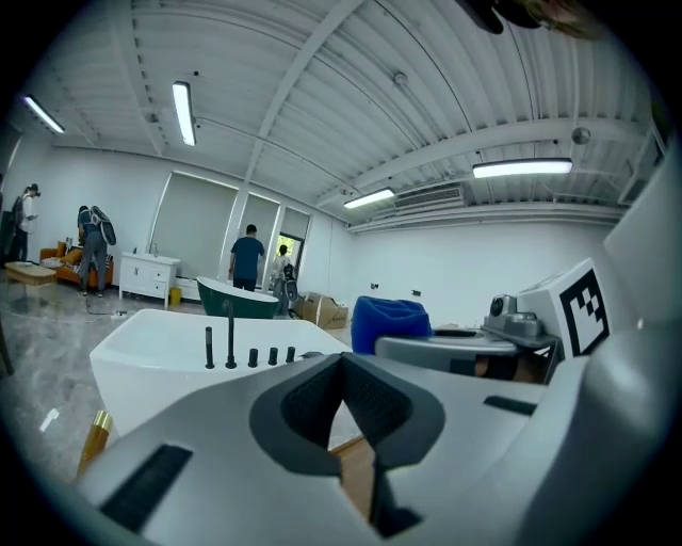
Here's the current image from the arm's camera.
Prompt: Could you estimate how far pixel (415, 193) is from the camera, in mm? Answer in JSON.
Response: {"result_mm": 2571}

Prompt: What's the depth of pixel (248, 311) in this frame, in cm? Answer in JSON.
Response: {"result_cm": 205}

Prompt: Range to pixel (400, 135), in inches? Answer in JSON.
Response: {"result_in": 63}

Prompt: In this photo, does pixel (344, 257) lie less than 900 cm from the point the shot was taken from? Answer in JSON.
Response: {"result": true}

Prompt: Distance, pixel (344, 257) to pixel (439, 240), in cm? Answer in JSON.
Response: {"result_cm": 256}

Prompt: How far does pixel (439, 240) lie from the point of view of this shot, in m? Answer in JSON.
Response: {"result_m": 2.92}

